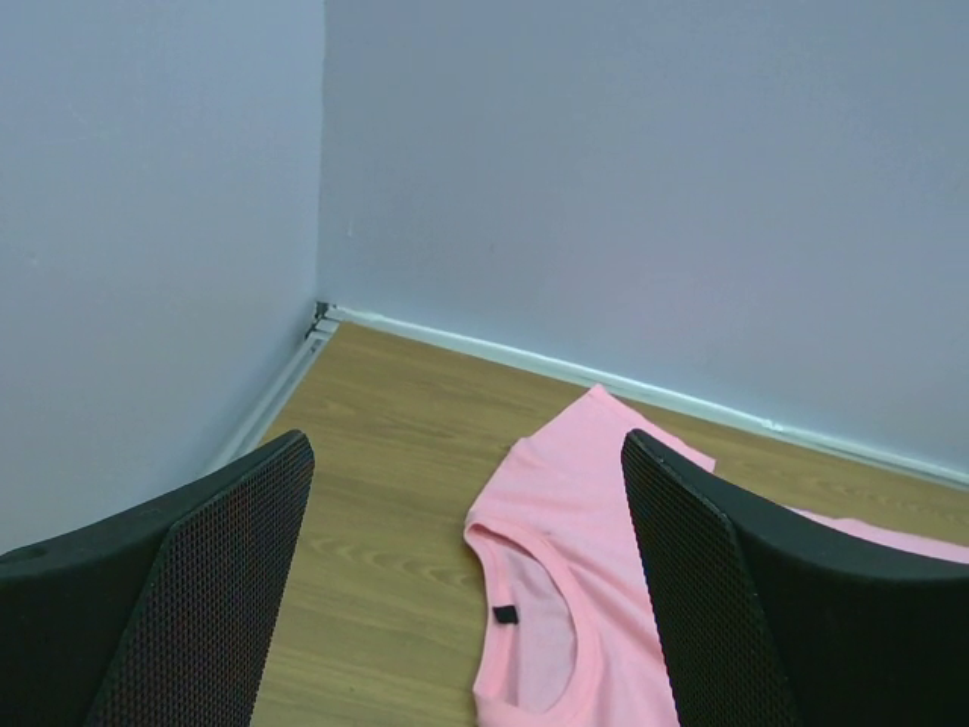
sideways move needed to align with the pink cloth at pixel 550,536? In inches, please.
2.5 to the right

Along the viewing direction, how far away is the pink cloth at pixel 550,536? In inches, please. Digits only.
21.7

